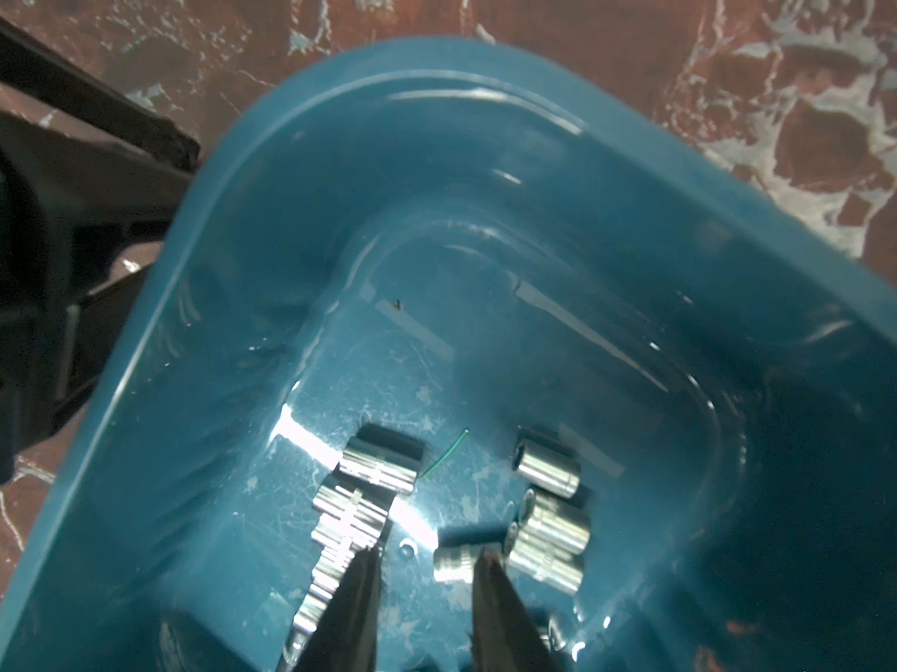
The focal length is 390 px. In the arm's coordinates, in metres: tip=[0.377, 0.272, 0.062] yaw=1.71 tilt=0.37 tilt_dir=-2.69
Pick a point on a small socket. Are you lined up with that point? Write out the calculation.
Small socket: pixel (451, 565)
Going straight down, the gripper lands at: (439, 483)
Error right in the picture ≈ 0.005 m
Error up in the picture ≈ -0.024 m
Picture right, in the arm's axes = (cos(yaw), sin(yaw)) = (cos(1.71), sin(1.71)) = (-0.139, 0.990)
Picture up, in the arm's axes = (-sin(yaw), cos(yaw)) = (-0.990, -0.139)
Move = error right * picture right + error up * picture up = 0.005 * (-0.139, 0.990) + (-0.024) * (-0.990, -0.139) = (0.023, 0.008) m
New position = tip + move = (0.377, 0.272) + (0.023, 0.008) = (0.400, 0.280) m
Length of the move = sqrt(0.023^2 + 0.008^2) = 0.024 m
Lined up (within 0.02 m)? 0.024 >= 0.02, so no
